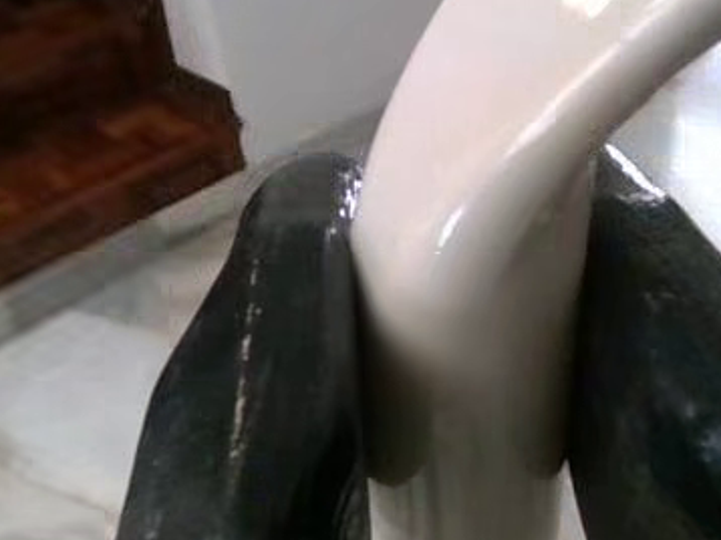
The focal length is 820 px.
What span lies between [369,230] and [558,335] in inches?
0.69

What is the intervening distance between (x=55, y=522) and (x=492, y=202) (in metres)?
1.04

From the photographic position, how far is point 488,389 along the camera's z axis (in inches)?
2.64

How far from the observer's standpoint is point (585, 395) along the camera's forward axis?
0.07 meters

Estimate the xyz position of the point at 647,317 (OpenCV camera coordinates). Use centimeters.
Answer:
(2.1, 0.3, 6.1)

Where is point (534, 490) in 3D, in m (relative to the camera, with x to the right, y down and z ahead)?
(0.017, 0.021, 0.081)

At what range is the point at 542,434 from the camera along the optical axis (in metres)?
0.07

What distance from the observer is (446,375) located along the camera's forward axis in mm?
66

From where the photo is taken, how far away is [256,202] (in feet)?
0.27

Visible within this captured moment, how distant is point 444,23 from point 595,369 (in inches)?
1.21

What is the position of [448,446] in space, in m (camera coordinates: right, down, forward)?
(0.008, 0.015, 0.072)

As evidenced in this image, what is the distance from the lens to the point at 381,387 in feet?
0.23

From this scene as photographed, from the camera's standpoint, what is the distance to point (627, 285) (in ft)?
0.21

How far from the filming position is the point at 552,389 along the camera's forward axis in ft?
0.23

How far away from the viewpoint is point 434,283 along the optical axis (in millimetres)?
61
